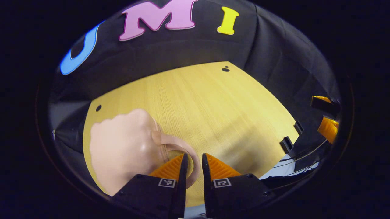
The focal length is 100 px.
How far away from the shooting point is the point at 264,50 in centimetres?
37.5

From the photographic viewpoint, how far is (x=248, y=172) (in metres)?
0.166

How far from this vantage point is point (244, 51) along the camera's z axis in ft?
1.436

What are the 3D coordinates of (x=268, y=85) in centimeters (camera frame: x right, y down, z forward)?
(63.4, -24.5, 63.1)

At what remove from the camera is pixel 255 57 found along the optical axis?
0.449 metres

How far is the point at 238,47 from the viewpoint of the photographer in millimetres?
417

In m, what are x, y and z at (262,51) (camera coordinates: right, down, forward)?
(0.432, -0.435, 0.386)

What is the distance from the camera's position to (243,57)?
0.477 meters

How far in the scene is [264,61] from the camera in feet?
1.484

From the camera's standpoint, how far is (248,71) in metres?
0.570

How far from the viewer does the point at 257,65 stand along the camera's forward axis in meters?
0.500
